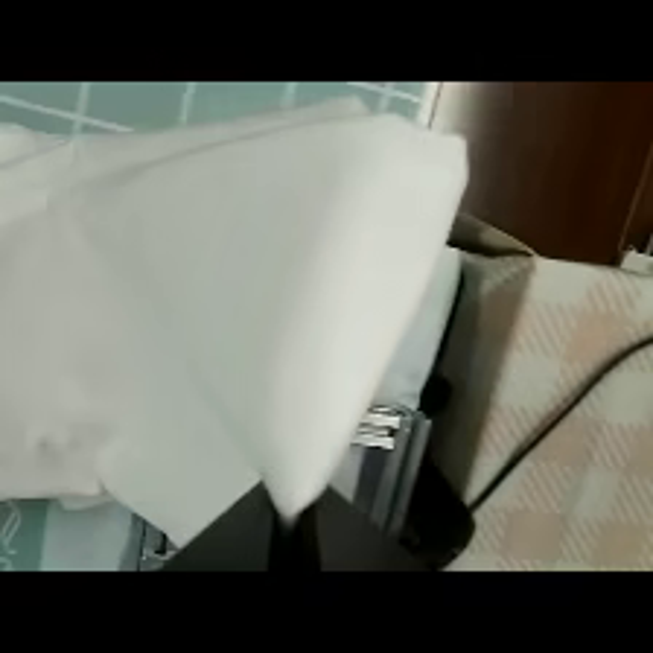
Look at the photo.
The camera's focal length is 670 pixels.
Query: How far away does the spot at pixel (636, 395) sit from the point where this was shot?
Result: The depth is 17.7 inches.
Query: At what distance from the camera does the spot at pixel (628, 313) appear?
Result: Maybe 17.2 inches.
Query: Say the depth of the spot at pixel (607, 298).
Result: Looks like 17.0 inches.
Query: distance camera the spot at pixel (511, 421)
Result: Roughly 17.3 inches from the viewpoint.
Query: How far off is the spot at pixel (447, 115) from whoever took this picture?
Result: Close to 16.3 inches.
Query: What distance separates the spot at pixel (18, 526) from the camera?
Result: Somewhere near 16.0 inches.
Query: how far away is the spot at pixel (488, 427) from the camera in this shot
Result: That's 17.2 inches.
